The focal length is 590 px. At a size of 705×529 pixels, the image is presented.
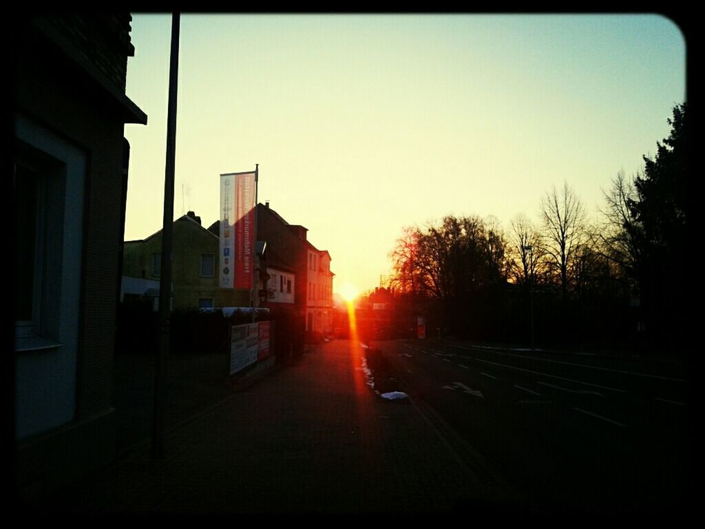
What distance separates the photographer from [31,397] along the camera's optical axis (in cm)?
591

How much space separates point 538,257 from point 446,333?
1822 centimetres

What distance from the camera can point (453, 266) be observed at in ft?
205

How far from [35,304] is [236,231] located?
657 inches

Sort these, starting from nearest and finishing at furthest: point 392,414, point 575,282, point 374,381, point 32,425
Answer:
1. point 32,425
2. point 392,414
3. point 374,381
4. point 575,282

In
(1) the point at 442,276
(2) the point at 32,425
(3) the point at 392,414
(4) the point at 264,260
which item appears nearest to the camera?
(2) the point at 32,425

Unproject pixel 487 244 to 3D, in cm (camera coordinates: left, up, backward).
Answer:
(-1415, 214, -6181)

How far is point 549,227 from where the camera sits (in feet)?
164

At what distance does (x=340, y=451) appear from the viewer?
8.37 metres

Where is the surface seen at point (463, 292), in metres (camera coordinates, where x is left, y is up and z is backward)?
(-11.80, -2.96, -62.38)

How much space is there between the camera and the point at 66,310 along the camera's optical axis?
6738 mm

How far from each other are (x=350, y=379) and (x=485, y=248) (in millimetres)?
43895

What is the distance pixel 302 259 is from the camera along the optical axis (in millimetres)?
64500

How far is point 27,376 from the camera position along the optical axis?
5.88m

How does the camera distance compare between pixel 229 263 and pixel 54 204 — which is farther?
pixel 229 263

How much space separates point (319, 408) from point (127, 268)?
36.3 m

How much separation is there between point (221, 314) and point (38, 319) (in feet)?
85.5

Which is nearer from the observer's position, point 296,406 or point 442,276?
point 296,406

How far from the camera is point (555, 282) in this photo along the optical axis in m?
49.8

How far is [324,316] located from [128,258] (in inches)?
1368

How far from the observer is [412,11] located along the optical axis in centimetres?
336

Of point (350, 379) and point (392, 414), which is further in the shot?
point (350, 379)

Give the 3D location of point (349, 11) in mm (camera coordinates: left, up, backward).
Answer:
(18, 1440, -3346)
